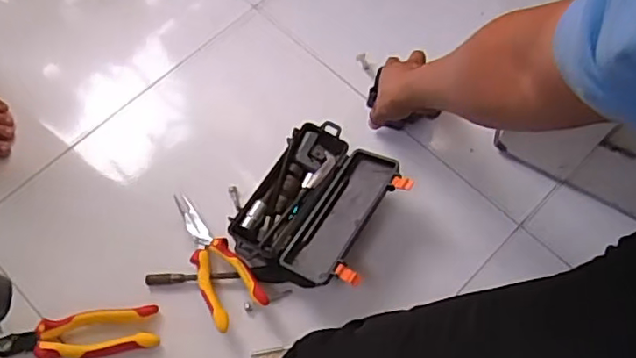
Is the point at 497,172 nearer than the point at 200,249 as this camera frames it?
No

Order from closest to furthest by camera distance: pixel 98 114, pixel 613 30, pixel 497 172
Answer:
pixel 613 30 → pixel 497 172 → pixel 98 114

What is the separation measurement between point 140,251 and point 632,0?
2.132 ft

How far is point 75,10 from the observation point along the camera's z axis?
1.55 m

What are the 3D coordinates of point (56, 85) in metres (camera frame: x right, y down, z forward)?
(-0.760, -0.270, 1.778)

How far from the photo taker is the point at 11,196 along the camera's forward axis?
771 millimetres

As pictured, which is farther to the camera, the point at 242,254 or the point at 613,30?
the point at 242,254

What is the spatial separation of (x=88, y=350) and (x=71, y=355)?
21mm

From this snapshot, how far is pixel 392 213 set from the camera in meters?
0.74

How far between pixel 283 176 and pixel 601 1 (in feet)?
1.61

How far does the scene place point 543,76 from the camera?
16.49 inches

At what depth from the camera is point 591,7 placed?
29.4cm

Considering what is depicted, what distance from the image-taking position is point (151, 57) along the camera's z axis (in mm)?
1796

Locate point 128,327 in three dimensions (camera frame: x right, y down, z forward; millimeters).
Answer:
(-223, 175, 705)

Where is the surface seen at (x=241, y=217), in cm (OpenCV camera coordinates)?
(-8.9, 4.5, 70.5)

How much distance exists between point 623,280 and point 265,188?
41.9 centimetres

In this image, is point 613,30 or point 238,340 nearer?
point 613,30

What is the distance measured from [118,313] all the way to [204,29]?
116.8 cm

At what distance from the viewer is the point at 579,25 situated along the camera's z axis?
0.30 meters

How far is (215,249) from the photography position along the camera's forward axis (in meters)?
0.71

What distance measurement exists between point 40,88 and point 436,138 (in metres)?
1.37

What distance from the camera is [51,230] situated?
0.78m

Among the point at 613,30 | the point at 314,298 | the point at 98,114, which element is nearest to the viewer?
the point at 613,30
